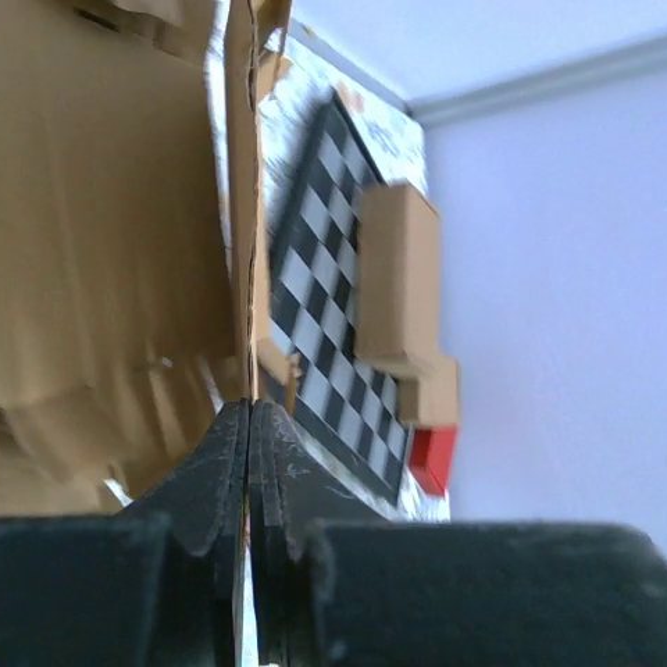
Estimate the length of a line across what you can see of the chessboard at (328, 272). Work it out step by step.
Physical span ≈ 33.3 cm
Edge pixels: (312, 122), (350, 472)
Apparent span = √((350 − 312)² + (472 − 122)²) = 352 px
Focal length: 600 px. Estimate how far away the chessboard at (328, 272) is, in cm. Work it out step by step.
Distance from the camera = focal length × physical span ÷ apparent span = 600 × 33.3 ÷ 352 = 56.8 cm
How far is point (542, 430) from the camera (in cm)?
79.8
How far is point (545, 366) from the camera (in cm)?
79.3
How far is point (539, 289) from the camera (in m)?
0.79
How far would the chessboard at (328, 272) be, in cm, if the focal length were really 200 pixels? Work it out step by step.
Distance from the camera = focal length × physical span ÷ apparent span = 200 × 33.3 ÷ 352 = 18.9 cm
